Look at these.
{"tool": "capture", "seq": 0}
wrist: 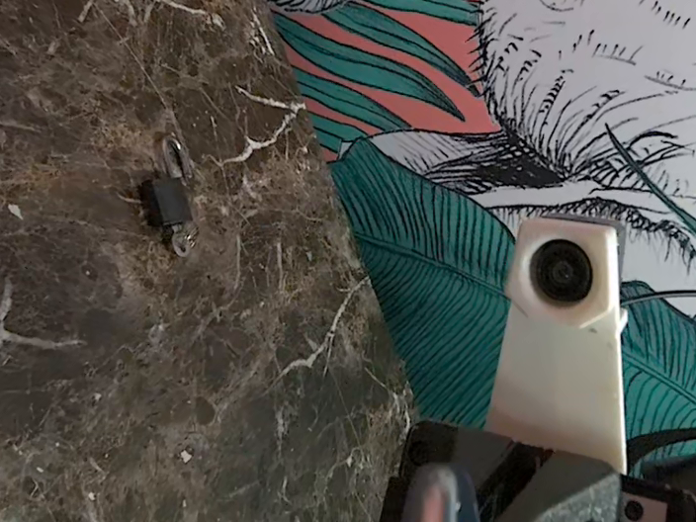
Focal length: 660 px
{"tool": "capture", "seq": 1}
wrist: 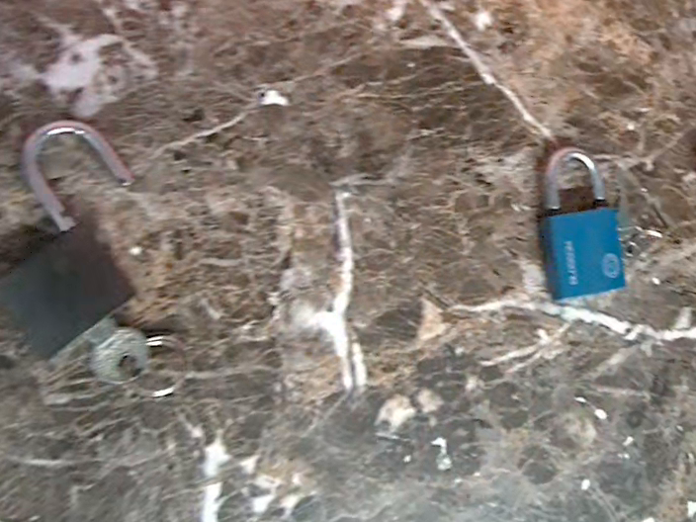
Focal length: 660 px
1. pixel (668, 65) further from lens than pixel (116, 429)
yes
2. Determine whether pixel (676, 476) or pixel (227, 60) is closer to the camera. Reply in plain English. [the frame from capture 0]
Pixel (676, 476) sits closer.
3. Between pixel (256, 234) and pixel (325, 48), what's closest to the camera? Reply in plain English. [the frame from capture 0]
Should be pixel (256, 234).
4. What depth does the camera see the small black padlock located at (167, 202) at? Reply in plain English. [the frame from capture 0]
Estimated at 43.9 cm.
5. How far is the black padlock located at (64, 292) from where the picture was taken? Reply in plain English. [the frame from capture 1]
About 22.1 cm.
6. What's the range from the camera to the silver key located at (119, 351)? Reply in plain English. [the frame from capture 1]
That's 23.0 cm.
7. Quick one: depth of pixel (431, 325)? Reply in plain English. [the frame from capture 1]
Somewhere near 27.0 cm.
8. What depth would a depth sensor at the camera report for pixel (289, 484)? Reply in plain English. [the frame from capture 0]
The depth is 48.9 cm.
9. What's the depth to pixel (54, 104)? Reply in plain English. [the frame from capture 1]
Pixel (54, 104) sits about 23.3 cm away.
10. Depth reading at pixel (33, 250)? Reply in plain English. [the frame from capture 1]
It's 23.0 cm away.
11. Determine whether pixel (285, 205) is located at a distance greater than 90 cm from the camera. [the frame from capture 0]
no
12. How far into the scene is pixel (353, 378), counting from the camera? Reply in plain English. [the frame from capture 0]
61.0 cm from the camera.
